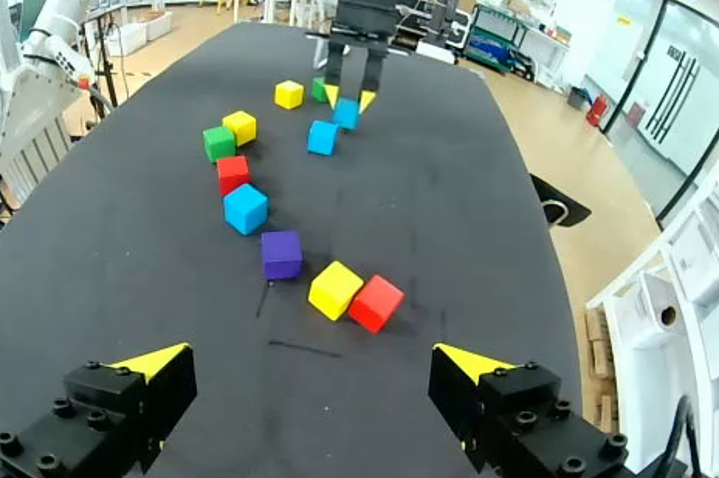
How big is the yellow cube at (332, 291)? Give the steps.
Physical size ≈ 4.2 cm
Endpoints: (318, 310), (349, 269)
Size in the image = sqrt((349 - 318)^2 + (310 - 269)^2) = 51 px
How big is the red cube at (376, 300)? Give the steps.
Physical size ≈ 4.2 cm
Endpoints: (359, 324), (390, 283)
Size in the image = sqrt((390 - 359)^2 + (324 - 283)^2) = 51 px
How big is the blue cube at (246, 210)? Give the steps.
Physical size ≈ 4.1 cm
Endpoints: (230, 194), (261, 224)
Size in the image = sqrt((261 - 230)^2 + (224 - 194)^2) = 43 px
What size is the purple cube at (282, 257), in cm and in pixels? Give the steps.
Physical size ≈ 4.0 cm
Endpoints: (282, 231), (282, 279)
Size in the image = 279 - 231 = 48 px
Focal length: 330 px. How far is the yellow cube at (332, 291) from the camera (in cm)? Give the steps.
Distance from the camera = focal length * physical size / size in the image = 330 * 4.2 / 51 = 27.2 cm
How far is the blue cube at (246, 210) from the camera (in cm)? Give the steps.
Distance from the camera = focal length * physical size / size in the image = 330 * 4.1 / 43 = 31.5 cm
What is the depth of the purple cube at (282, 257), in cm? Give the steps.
Distance from the camera = focal length * physical size / size in the image = 330 * 4.0 / 48 = 27.5 cm
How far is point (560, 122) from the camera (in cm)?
265.0
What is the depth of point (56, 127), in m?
0.534
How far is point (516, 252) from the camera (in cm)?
34.2
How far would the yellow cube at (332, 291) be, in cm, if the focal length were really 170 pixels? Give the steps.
Distance from the camera = focal length * physical size / size in the image = 170 * 4.2 / 51 = 14.0 cm
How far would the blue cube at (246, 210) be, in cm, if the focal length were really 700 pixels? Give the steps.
Distance from the camera = focal length * physical size / size in the image = 700 * 4.1 / 43 = 66.7 cm
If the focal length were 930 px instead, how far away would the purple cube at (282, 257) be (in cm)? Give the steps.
Distance from the camera = focal length * physical size / size in the image = 930 * 4.0 / 48 = 77.5 cm
